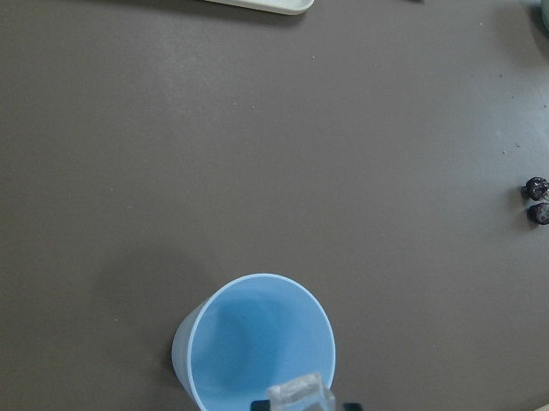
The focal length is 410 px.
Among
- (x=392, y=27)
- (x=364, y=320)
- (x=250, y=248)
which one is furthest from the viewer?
(x=392, y=27)

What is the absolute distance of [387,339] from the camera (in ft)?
1.07

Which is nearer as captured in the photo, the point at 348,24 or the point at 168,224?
the point at 168,224

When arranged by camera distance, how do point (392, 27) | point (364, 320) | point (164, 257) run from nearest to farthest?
point (164, 257), point (364, 320), point (392, 27)

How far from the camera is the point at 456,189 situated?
1.351 ft

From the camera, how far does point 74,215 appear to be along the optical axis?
25.4 cm

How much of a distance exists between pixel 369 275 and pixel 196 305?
145 mm

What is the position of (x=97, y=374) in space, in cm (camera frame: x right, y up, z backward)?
(-10.1, -9.6, -23.5)

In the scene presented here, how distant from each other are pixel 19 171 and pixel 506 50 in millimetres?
565

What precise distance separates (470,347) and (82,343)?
312mm

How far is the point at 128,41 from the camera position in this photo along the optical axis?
0.994 ft

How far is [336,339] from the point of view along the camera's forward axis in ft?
1.01

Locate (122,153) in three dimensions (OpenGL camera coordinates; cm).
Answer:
(-10.2, 3.5, -27.8)

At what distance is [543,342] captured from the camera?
0.40m

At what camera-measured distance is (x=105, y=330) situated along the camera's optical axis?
24.3cm

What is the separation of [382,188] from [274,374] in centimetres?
19.6

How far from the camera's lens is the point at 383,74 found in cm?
41.3

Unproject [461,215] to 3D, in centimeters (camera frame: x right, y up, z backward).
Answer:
(18.4, -1.0, -40.4)

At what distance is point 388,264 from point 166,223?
0.19m

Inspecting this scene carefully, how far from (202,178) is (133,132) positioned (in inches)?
2.22

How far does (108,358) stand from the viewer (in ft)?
0.79

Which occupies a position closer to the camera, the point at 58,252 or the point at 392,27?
the point at 58,252

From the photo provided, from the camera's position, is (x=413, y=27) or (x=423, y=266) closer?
(x=423, y=266)
